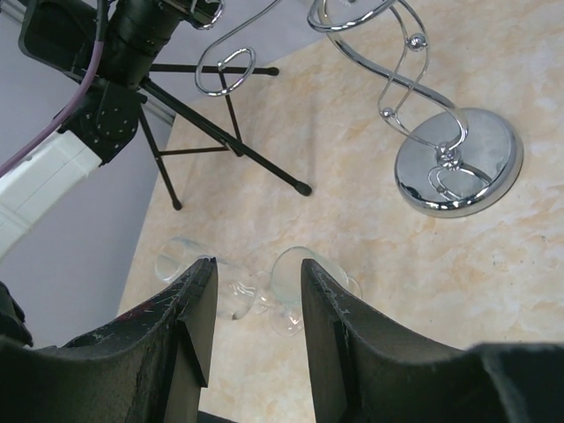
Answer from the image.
How far is the spot at pixel (421, 110) from me, looking through this camera (inches)?
21.9in
Quick sanity check: the spot at pixel (550, 315) more than 9in out from the camera?
Yes
Kindly provide the distance between the spot at pixel (264, 362) and the spot at pixel (543, 309). Use inches.
13.7in
Between the spot at pixel (420, 380) and the spot at pixel (11, 242), which is nearer the lens?
The spot at pixel (420, 380)
Find the distance between the spot at pixel (264, 362) and the camera. Use inches.
21.5in
Quick one: depth of the spot at pixel (543, 309) (inches)?
14.8in
